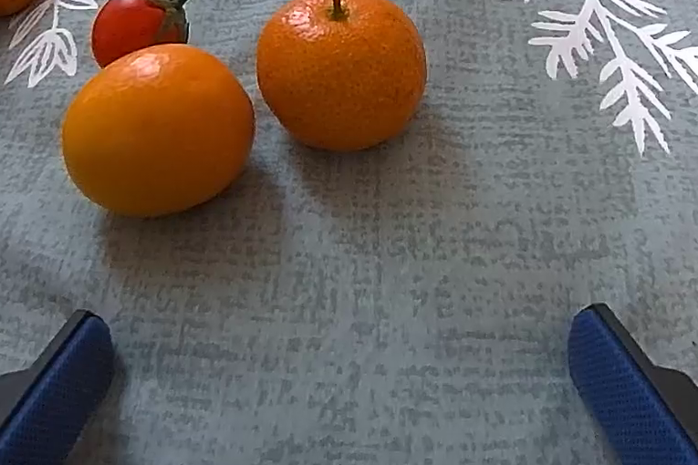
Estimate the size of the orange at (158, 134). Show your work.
True span ≈ 3.6 cm
Edge pixels: (126, 55), (188, 208)
Span in the image = √((188 - 126)² + (208 - 55)²) = 165 px
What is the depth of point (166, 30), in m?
0.145
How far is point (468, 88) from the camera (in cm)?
14.7
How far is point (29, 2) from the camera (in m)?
0.181
